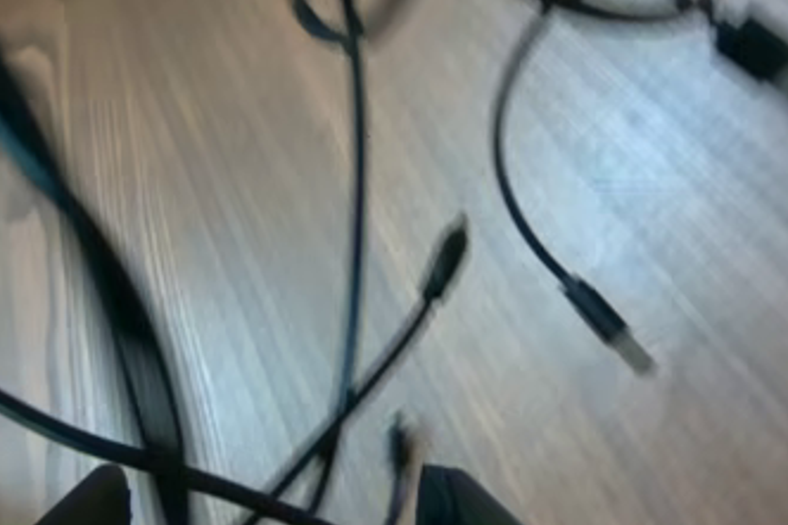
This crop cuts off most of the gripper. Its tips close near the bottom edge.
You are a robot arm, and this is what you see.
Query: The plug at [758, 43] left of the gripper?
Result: no
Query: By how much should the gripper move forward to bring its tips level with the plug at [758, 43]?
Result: 0.25 metres
